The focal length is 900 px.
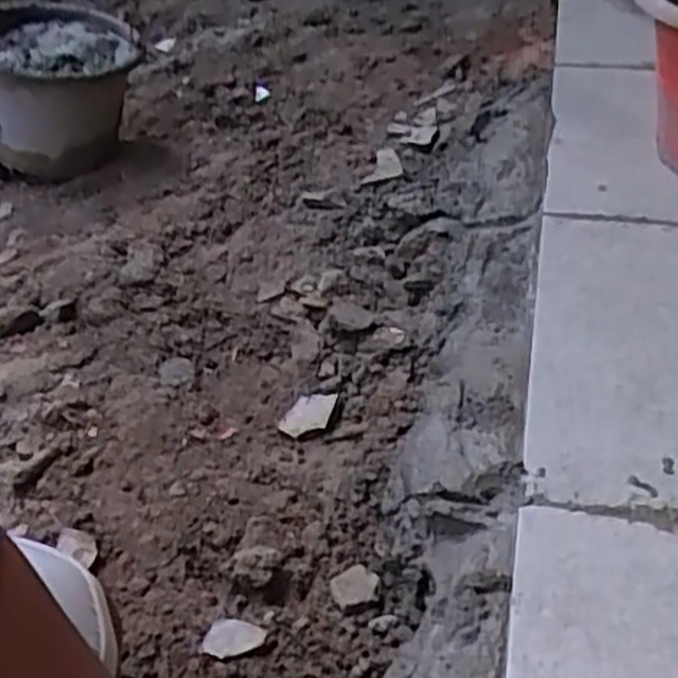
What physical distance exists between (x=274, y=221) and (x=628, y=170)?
443mm

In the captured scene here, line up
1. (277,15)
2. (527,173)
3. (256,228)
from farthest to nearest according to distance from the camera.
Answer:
1. (277,15)
2. (256,228)
3. (527,173)

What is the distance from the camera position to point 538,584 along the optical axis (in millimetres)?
612

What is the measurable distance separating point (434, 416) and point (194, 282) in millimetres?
469

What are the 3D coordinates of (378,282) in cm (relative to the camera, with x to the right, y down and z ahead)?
(4.5, -6.5, 102.5)

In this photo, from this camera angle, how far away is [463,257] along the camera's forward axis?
0.98 metres

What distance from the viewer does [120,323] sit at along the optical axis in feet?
3.38

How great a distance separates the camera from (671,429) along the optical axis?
0.73m

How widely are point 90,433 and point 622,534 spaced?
506 mm

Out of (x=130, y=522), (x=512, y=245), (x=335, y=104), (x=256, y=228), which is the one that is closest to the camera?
(x=130, y=522)

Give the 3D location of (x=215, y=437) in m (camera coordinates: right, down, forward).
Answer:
(-0.122, 0.098, 0.888)

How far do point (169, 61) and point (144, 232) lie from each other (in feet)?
2.08

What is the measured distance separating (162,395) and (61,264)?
329 mm

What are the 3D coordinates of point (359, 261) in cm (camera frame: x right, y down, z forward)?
(2.5, -9.1, 106.1)

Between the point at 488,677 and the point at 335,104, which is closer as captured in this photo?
the point at 488,677

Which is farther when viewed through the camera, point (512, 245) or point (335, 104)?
point (335, 104)

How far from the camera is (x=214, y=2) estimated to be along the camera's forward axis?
6.743ft

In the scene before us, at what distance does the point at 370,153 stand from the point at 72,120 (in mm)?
436

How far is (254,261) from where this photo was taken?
1108 mm

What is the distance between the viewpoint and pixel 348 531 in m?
0.77

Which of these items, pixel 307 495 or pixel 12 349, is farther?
pixel 12 349

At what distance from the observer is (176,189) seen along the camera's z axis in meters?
1.32

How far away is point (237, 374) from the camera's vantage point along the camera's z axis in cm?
97.0
